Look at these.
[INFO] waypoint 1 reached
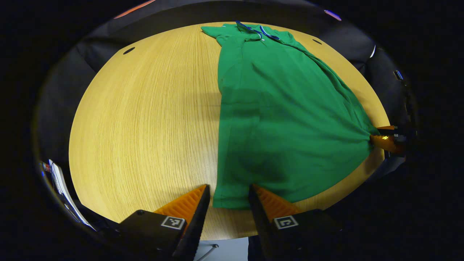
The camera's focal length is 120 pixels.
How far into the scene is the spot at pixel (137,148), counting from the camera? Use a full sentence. The distance from the camera to the spot at pixel (137,148) is 135 mm.
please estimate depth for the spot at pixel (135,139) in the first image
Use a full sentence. The depth of the spot at pixel (135,139) in the first image is 139 mm.
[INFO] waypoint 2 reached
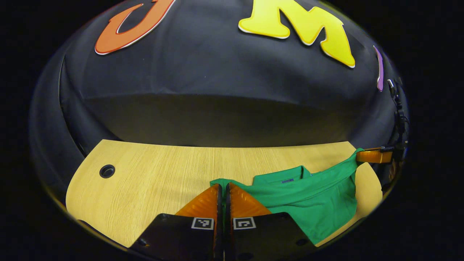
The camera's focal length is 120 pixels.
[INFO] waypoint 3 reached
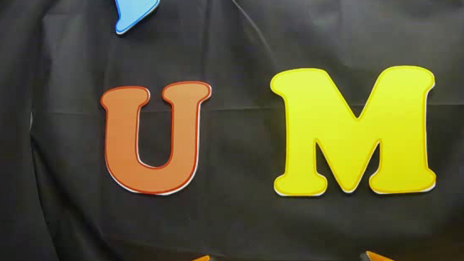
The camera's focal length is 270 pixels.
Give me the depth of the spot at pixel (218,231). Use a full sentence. The picture puts the spot at pixel (218,231) at a depth of 493 mm.
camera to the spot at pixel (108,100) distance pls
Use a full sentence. The distance between the lens and the spot at pixel (108,100) is 547 mm.
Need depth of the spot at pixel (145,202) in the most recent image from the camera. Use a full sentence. Looking through the camera, the spot at pixel (145,202) in the most recent image is about 532 mm away.
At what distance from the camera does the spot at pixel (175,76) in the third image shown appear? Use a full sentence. From the lens, the spot at pixel (175,76) in the third image shown is about 512 mm away.
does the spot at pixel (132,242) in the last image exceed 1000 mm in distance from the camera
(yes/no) no
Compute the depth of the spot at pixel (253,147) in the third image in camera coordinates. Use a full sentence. In camera coordinates, the spot at pixel (253,147) in the third image has a depth of 470 mm.
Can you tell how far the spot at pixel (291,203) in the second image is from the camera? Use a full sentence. The spot at pixel (291,203) in the second image is at a depth of 179 mm.
